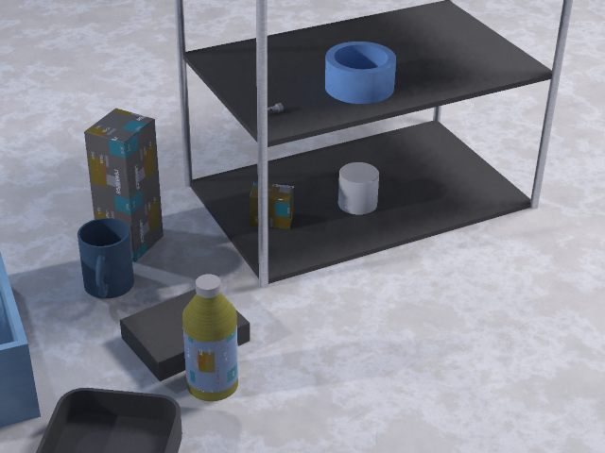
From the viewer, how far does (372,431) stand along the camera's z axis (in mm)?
1327

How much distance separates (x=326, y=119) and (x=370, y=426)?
0.419 metres

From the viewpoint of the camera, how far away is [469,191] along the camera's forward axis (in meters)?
1.753

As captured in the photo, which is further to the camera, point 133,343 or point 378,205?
point 378,205

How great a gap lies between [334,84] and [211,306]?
0.396 metres

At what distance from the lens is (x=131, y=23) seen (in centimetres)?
227.4

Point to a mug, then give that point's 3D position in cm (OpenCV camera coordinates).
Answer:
[107, 261], at (-26.8, 4.9, 149.2)

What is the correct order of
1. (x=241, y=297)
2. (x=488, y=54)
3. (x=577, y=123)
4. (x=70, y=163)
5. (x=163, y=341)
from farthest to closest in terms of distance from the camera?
(x=577, y=123), (x=70, y=163), (x=488, y=54), (x=241, y=297), (x=163, y=341)

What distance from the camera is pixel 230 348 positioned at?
4.364 feet

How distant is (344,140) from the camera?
1895 millimetres

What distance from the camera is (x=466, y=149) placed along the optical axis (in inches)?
73.17

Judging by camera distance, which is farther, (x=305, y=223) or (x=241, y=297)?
(x=305, y=223)

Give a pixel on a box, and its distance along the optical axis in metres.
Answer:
[126, 176], 1.511 metres

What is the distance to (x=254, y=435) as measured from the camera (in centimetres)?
131.9

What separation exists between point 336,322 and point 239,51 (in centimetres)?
44.6

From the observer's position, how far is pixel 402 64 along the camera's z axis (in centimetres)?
161.2

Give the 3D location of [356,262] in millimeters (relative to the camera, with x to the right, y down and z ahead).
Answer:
(80, 54, 1606)

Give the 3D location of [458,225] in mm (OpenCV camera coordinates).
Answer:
(240, -2, 1676)

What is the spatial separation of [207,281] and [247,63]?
17.23 inches
